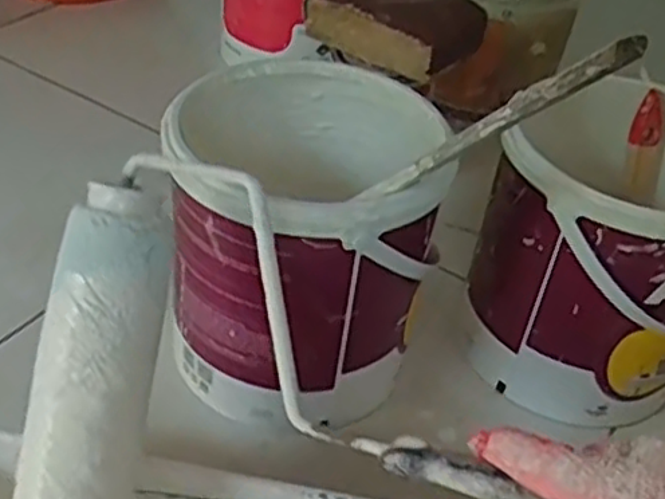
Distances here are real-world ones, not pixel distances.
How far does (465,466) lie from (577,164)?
39.3 centimetres

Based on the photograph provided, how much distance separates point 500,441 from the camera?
36.3 cm

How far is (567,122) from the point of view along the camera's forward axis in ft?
2.214

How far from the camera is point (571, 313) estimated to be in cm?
56.0

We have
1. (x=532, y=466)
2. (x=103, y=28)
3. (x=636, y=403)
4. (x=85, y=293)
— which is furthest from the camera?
(x=103, y=28)

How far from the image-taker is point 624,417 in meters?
0.613

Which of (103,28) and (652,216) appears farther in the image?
(103,28)

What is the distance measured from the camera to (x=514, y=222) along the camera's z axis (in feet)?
1.855

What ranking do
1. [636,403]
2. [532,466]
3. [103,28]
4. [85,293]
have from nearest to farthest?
[532,466] < [85,293] < [636,403] < [103,28]

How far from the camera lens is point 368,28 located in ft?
2.400

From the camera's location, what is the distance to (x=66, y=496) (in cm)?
40.2

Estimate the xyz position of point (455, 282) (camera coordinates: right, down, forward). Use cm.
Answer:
(10.6, 2.8, 73.2)

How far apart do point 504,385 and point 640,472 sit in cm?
30.8

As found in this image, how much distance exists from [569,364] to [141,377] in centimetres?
30.9

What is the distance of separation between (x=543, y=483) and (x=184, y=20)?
805mm

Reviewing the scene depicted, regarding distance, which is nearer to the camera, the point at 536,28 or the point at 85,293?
the point at 85,293

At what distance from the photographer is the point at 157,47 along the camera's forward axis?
1.007m

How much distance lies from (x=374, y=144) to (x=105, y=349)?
0.967 ft

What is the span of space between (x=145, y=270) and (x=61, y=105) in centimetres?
56.7

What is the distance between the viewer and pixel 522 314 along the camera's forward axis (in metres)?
0.590

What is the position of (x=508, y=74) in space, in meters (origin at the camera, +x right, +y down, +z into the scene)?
(0.178, -0.176, 0.854)

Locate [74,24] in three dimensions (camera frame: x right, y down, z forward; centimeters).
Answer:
(-30.2, -26.3, 99.0)

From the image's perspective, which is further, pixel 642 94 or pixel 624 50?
pixel 642 94
